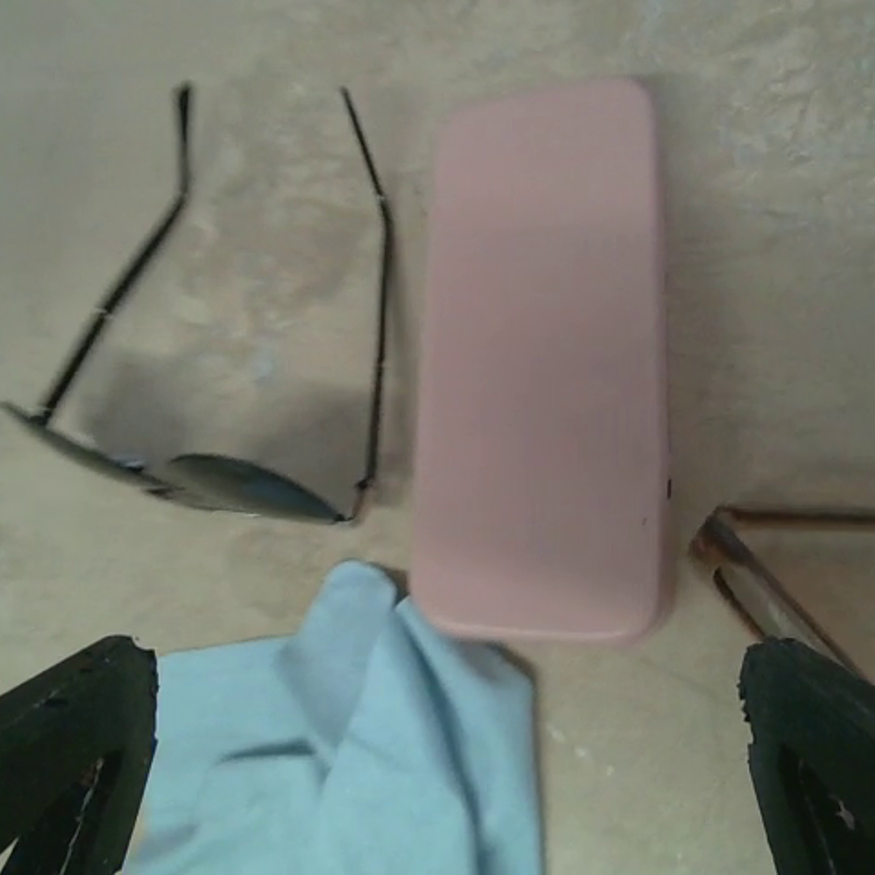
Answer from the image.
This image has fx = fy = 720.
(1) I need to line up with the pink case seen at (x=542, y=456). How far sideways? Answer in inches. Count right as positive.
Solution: 1.0
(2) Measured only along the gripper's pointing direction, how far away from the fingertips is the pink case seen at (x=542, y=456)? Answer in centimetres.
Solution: 10.2
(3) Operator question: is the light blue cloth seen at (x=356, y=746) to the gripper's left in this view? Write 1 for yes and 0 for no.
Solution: 1
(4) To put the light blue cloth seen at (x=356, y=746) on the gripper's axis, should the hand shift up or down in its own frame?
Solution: down
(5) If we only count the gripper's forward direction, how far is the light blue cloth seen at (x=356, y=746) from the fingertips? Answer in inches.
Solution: 3.1
